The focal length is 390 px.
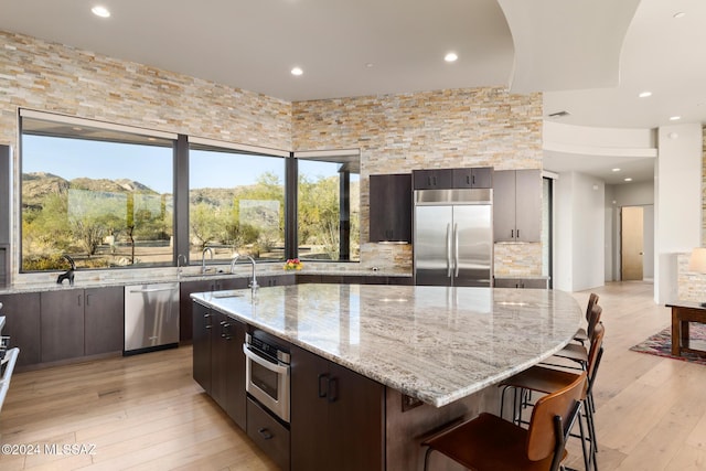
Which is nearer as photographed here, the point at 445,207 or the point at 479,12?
the point at 479,12

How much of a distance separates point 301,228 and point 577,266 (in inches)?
299

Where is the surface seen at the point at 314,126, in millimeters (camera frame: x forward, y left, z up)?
(6434, 631, 1812)

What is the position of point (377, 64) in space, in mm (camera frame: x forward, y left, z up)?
(5102, -327, 2249)

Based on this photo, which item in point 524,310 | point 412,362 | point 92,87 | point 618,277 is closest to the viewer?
point 412,362

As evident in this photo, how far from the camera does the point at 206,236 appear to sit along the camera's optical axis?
18.6 ft

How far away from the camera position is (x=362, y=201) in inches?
247

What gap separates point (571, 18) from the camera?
9.48 feet

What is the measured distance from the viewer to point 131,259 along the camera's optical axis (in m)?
5.04

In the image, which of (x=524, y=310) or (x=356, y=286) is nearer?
(x=524, y=310)

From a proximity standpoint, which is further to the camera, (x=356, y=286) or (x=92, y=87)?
(x=92, y=87)

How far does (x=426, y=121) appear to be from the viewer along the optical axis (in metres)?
5.97

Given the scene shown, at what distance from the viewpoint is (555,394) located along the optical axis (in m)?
1.28

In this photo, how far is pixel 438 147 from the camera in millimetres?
5910

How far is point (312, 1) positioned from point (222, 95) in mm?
2606

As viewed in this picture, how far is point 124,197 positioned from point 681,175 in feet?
32.9

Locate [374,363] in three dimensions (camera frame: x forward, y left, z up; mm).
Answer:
(1498, -83, -494)

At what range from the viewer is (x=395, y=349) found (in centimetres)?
169

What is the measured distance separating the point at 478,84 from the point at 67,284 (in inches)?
230

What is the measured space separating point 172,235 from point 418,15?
4115mm

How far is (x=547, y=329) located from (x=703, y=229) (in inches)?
319

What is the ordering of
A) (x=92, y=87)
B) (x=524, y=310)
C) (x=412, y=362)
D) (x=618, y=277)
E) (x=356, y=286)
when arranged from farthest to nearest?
(x=618, y=277) → (x=92, y=87) → (x=356, y=286) → (x=524, y=310) → (x=412, y=362)

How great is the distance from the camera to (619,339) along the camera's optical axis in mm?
5414
